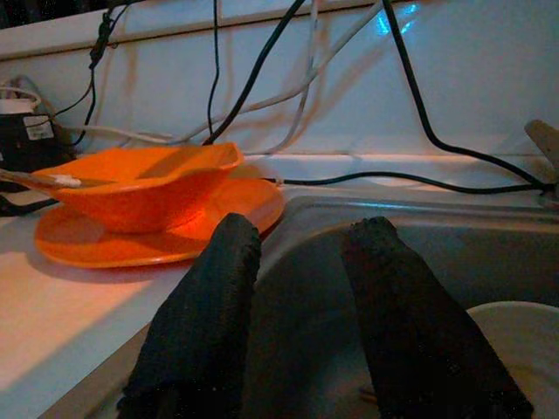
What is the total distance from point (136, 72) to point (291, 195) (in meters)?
0.297

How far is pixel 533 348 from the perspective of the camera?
0.285m

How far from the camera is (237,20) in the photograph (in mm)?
404

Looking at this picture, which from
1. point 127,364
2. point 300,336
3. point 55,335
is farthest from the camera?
point 300,336

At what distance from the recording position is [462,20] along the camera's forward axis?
339 millimetres

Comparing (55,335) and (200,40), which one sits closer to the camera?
(55,335)

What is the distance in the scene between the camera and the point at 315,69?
1.254 feet

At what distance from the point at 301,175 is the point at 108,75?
0.329 meters

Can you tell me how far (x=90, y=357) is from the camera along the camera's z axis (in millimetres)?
176

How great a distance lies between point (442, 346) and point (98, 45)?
0.490 m

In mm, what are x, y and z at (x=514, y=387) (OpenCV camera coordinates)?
(38, 29, 56)

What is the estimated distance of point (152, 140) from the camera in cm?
50.7

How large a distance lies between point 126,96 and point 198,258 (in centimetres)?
51.7

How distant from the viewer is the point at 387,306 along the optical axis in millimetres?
72

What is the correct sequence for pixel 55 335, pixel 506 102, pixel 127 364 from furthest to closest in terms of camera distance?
pixel 506 102
pixel 55 335
pixel 127 364

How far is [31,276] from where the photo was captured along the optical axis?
0.260 meters

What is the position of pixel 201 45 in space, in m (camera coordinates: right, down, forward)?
(-0.098, -0.201, 0.443)

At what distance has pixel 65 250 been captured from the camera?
28.2cm

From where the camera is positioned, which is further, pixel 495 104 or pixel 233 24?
pixel 233 24

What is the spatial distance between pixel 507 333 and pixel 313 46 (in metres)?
0.335

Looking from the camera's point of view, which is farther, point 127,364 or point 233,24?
point 233,24

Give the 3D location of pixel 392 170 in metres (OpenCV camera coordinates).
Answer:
(0.131, -0.040, 0.406)

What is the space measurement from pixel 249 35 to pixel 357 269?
0.391 metres
